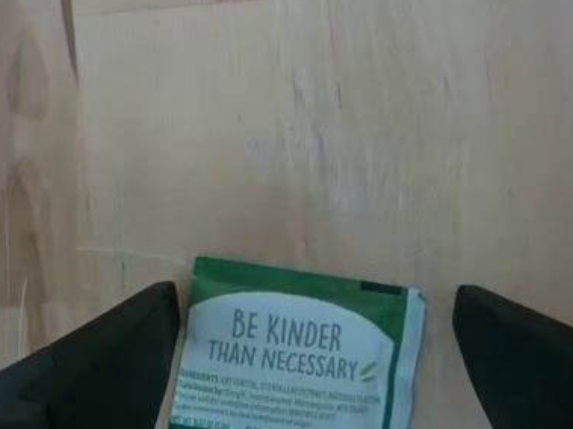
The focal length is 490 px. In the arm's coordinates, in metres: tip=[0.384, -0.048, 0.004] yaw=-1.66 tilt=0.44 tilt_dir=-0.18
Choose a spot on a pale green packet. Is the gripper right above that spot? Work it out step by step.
Pale green packet: pixel (294, 384)
Going straight down, the gripper lands at: (318, 305)
Gap right in the image ≈ -0.005 m
Gap up in the image ≈ -0.018 m
Image right, in the arm's axes = (cos(yaw), sin(yaw)) = (cos(-1.66), sin(-1.66)) = (-0.089, -0.996)
Image up, in the arm's axes = (-sin(yaw), cos(yaw)) = (0.996, -0.089)
Move = gap right · image right + gap up · image up = -0.005 · (-0.089, -0.996) + (-0.018) · (0.996, -0.089) = (-0.017, 0.007) m
New position = tip + move = (0.384, -0.048) + (-0.017, 0.007) = (0.367, -0.041) m
Distance to move = √((-0.017)² + 0.007²) = 0.018 m
Lined up (within 0.02 m)? 0.018 < 0.02, so yes
